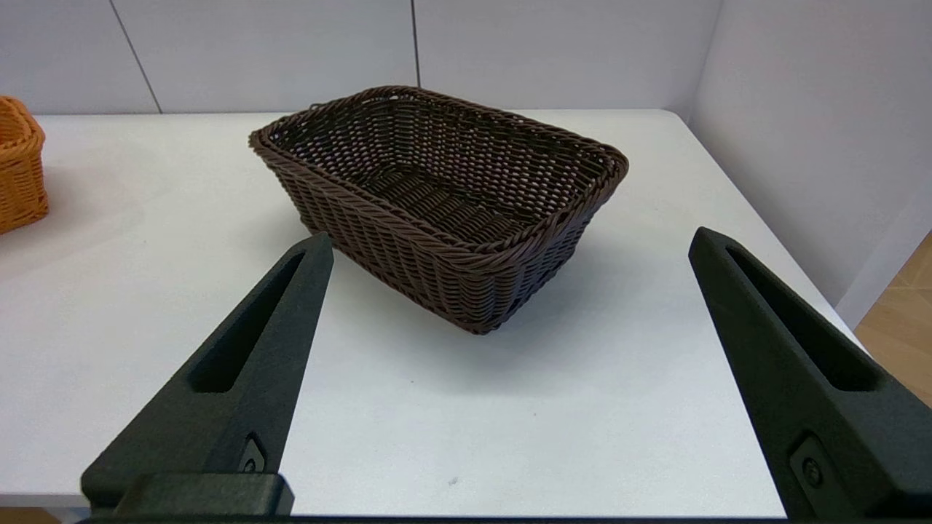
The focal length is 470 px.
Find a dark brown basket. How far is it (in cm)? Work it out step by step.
Location: (444, 197)
Endpoints: (362, 268), (473, 102)
Size in pixels = sqrt((473 - 362)^2 + (268 - 102)^2) = 200 px
Physical size ≈ 19.5 cm
Depth = focal length * physical size / size in pixels = 470 * 19.5 / 200 = 45.8 cm
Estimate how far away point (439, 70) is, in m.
0.674
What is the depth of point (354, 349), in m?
0.352
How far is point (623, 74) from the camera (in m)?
0.665
